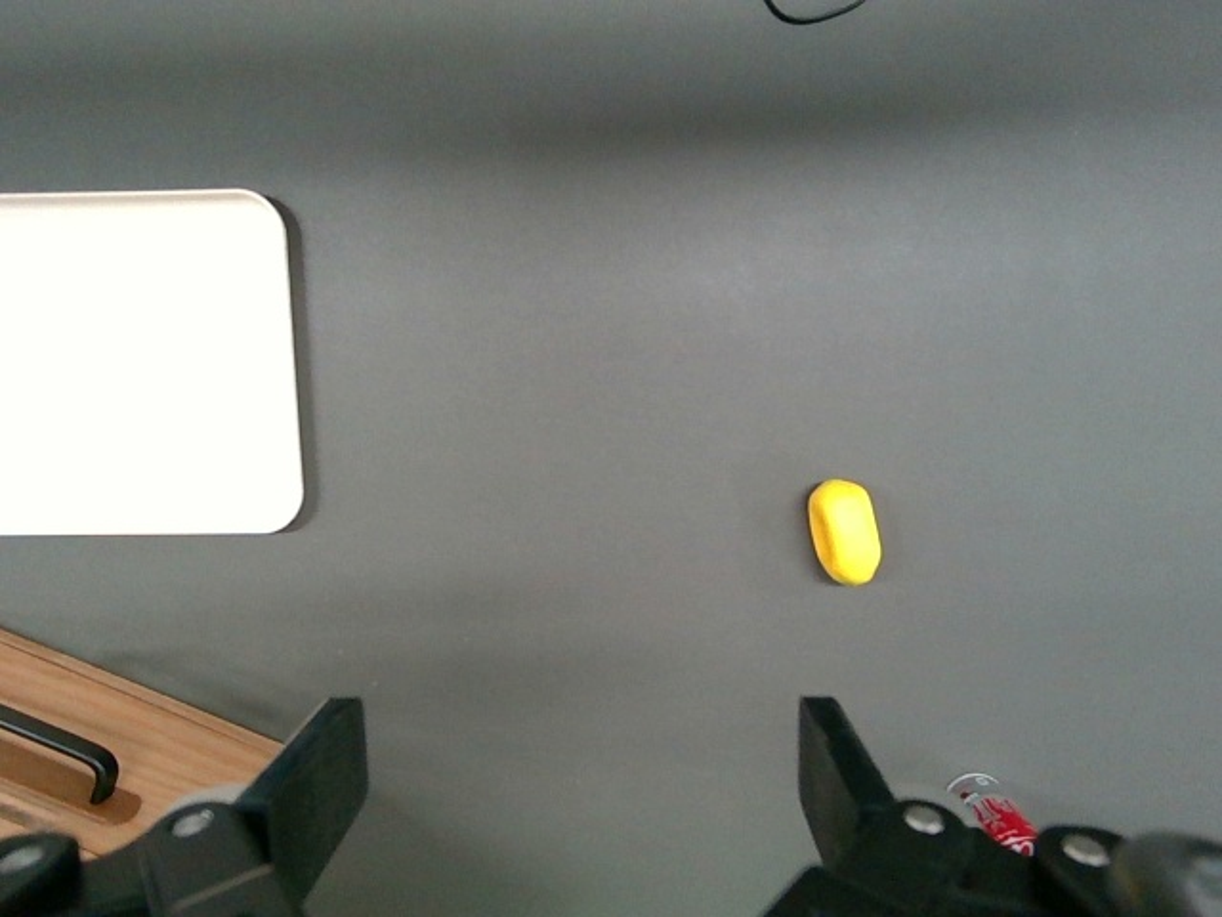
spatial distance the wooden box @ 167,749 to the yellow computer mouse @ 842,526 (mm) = 542
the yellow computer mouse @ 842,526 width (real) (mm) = 48
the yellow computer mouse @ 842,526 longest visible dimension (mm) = 80
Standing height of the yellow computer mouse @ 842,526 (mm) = 42
